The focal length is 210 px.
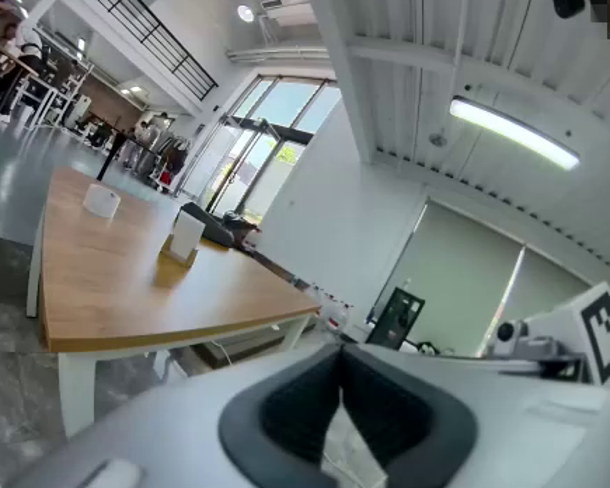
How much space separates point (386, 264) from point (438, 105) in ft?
6.88

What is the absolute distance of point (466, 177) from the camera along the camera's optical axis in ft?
7.69

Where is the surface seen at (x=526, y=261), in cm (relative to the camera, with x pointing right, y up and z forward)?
(317.1, -28.1, 209.3)

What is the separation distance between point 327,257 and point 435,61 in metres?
2.71

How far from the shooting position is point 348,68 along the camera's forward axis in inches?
63.50

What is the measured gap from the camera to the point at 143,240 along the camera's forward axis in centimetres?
58.7

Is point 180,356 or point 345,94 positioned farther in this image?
point 345,94

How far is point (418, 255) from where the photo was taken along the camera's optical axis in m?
2.77

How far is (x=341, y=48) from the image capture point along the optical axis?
1.42 m

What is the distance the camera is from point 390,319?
2.22 m

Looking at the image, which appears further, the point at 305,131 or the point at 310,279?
the point at 305,131

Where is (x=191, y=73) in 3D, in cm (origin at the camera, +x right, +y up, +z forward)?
(-333.1, 471.1, 468.2)

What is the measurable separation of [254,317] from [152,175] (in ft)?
19.31

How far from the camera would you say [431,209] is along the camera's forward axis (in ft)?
9.18

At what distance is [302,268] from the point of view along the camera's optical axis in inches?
130.87

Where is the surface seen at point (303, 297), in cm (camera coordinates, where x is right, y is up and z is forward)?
(-0.9, -26.0, 100.2)

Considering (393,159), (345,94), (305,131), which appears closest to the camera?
(345,94)

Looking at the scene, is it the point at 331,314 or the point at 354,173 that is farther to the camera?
the point at 354,173

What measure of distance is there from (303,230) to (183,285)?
297.6cm

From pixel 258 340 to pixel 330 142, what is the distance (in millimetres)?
3371

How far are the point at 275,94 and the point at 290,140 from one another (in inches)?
75.47

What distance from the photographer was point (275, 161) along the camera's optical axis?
435.5 centimetres

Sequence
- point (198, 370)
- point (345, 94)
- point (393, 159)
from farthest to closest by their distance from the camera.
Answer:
point (393, 159) > point (345, 94) > point (198, 370)
